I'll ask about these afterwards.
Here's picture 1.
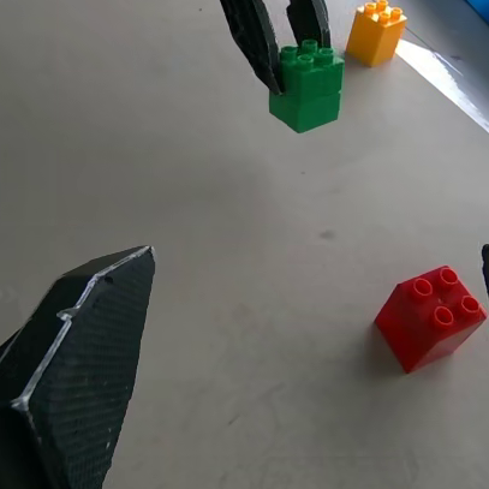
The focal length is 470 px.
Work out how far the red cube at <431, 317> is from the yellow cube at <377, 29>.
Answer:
24 cm
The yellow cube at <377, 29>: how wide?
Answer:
4 cm
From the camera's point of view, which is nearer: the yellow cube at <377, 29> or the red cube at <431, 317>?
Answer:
The red cube
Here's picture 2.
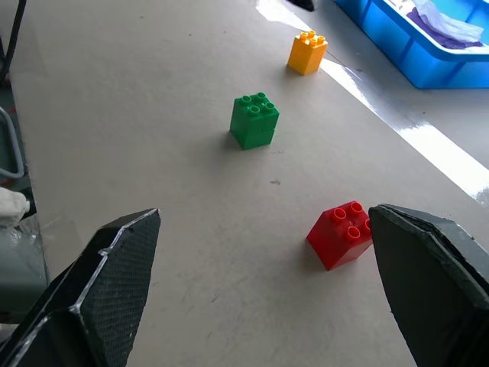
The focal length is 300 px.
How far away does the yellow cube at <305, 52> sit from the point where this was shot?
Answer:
34 cm
